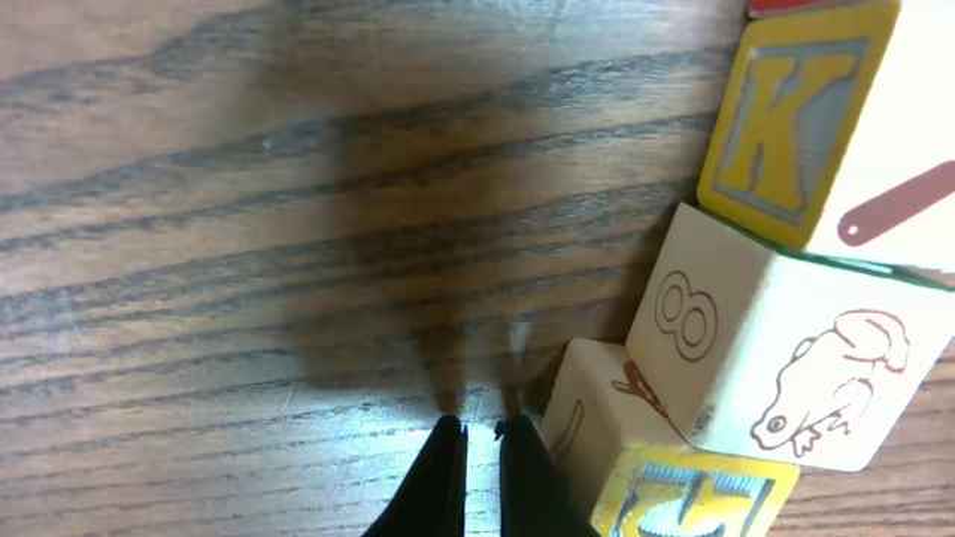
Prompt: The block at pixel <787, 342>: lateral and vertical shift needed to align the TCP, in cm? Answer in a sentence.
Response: That's 4.1 centimetres to the right and 3.6 centimetres up.

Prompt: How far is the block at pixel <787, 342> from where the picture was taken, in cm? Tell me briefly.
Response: Looks like 6.3 centimetres.

